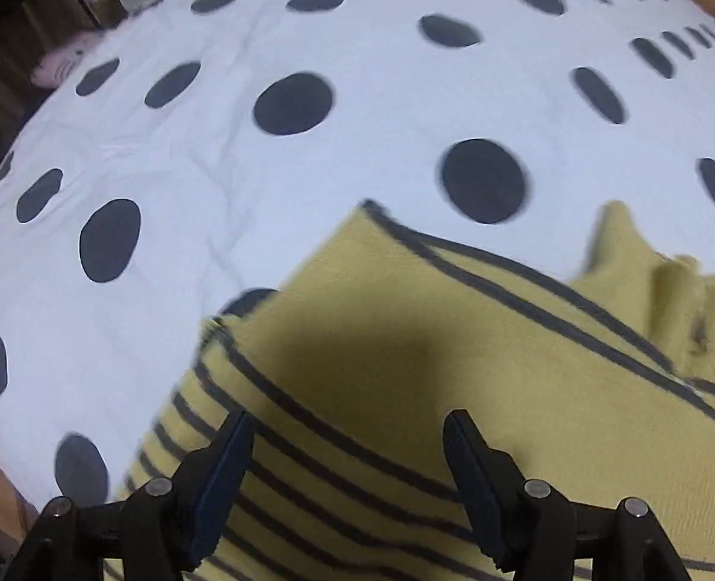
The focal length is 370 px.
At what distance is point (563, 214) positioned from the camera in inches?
7.28

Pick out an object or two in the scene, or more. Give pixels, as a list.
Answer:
- bed (233, 168)
- sweater (470, 406)

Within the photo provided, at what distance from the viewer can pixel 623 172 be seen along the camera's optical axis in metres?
0.194

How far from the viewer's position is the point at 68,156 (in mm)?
250

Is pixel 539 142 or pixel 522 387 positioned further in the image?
pixel 539 142

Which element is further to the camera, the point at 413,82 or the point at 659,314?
the point at 413,82

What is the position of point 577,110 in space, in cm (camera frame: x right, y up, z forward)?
(16.6, 14.1, 21.6)

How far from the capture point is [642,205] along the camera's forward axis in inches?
7.17

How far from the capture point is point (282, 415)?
15.7cm

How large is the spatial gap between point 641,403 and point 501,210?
12.9 cm

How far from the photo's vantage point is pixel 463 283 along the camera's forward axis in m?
0.164

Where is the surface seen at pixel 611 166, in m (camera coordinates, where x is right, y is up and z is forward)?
(0.174, 0.089, 0.196)

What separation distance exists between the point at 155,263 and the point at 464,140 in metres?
0.212

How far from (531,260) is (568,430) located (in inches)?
3.49

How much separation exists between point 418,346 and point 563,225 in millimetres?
113

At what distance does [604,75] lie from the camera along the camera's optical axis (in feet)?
0.724

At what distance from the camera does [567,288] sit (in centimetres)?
15.7

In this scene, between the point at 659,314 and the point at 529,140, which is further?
the point at 529,140
